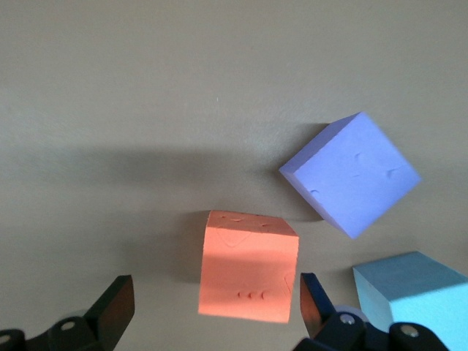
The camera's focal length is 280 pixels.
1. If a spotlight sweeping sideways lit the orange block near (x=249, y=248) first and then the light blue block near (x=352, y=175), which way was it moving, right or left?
Right.
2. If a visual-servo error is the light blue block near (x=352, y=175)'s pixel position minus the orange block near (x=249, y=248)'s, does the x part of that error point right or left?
Right.
